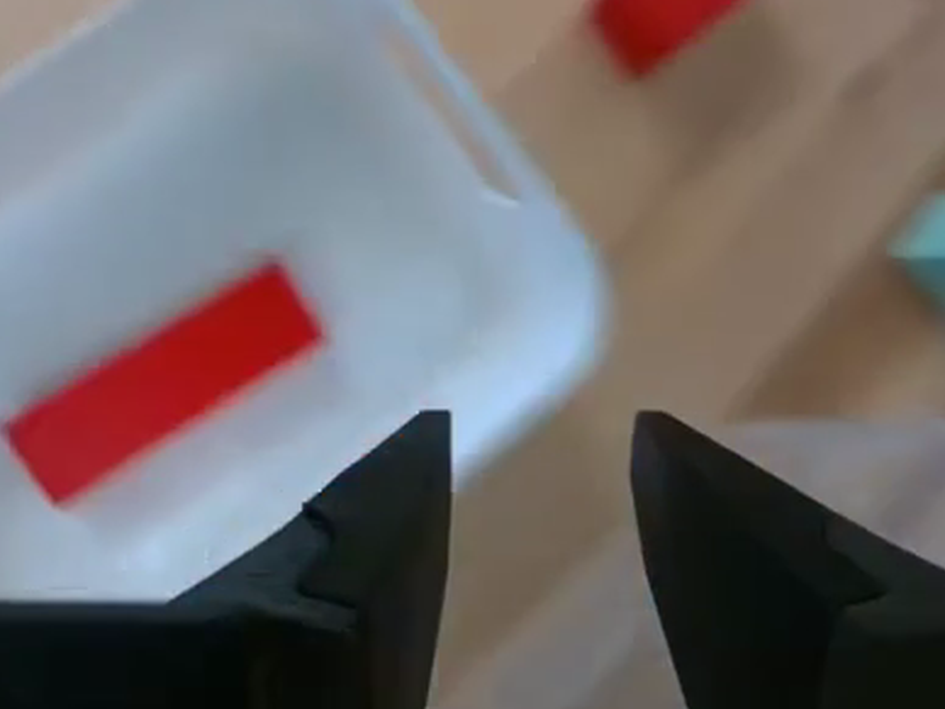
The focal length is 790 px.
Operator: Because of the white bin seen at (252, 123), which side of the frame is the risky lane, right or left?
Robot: Left
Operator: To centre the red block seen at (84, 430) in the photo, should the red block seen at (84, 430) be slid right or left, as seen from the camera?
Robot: Right
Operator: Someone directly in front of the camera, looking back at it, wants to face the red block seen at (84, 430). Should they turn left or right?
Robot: Right
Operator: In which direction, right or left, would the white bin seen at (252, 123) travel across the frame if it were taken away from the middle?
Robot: Left
